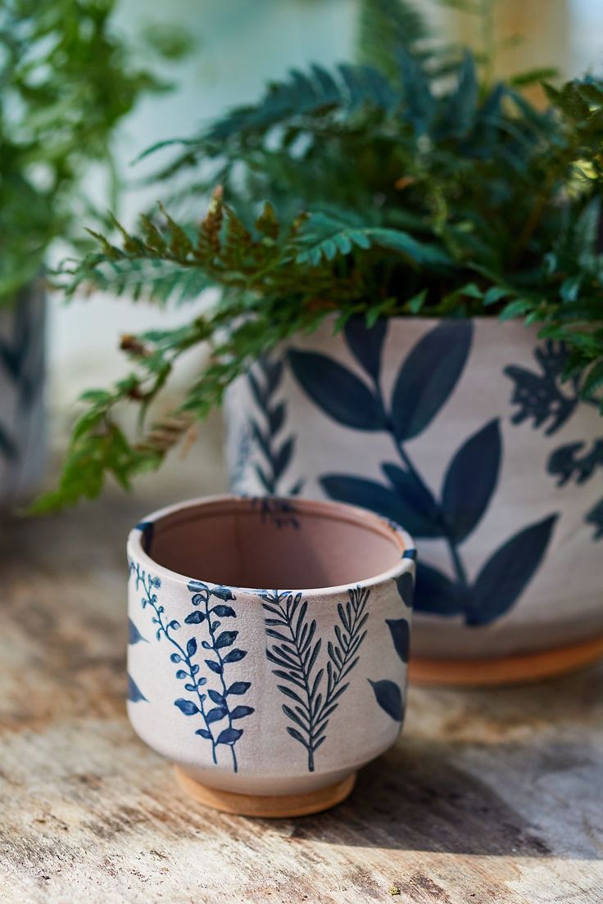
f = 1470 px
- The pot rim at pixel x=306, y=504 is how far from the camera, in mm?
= 522
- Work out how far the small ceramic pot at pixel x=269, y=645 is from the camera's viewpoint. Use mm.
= 448
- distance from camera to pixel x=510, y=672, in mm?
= 577
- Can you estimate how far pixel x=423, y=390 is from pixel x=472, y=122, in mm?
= 106
